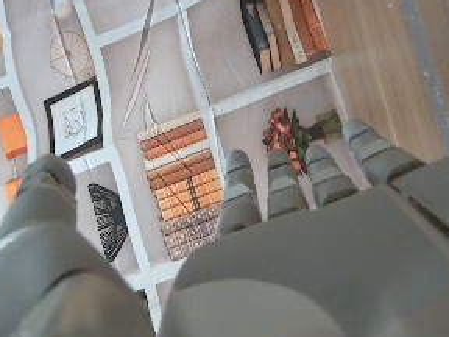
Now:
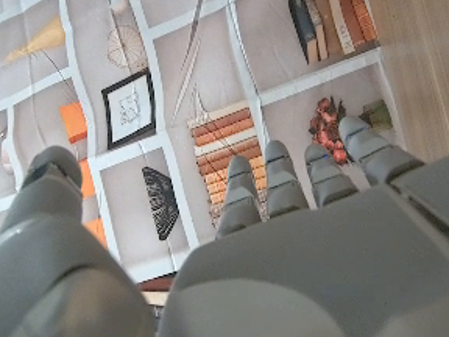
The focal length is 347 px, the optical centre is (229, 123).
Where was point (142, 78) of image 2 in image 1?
[89, 88]
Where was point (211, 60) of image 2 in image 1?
[162, 69]
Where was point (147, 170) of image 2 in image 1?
[93, 187]
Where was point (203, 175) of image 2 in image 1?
[154, 190]
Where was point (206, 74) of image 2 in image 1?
[157, 84]
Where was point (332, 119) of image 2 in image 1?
[286, 130]
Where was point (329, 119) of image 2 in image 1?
[283, 130]
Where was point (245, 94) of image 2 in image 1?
[197, 105]
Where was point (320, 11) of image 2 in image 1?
[272, 21]
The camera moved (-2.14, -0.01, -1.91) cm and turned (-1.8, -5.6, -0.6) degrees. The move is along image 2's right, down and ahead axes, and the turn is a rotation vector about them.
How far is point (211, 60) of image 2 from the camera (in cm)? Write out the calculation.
Same point in image 1: (162, 69)
Lens distortion: small
Corrected for the turn = (162, 69) rotated by (1.8, 5.6, 0.6) degrees = (197, 58)
Disparity in x = 197 − 211 = -14 px
Pixels from centre = 197 − 229 = -32 px
Depth = (focal length × move right − pixels from centre × move ahead) / disparity = (347 × (-2.14) − (-32) × (-1.91)) / (-14) = (-742.58 − 61.12) / (-14) = -803.7 / (-14) = 57.4 cm
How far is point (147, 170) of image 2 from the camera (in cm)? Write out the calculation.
Same point in image 1: (93, 187)
Lens distortion: small, but non-square pixels can throw off triangulation
Depth by eye ≈ 57.6 cm
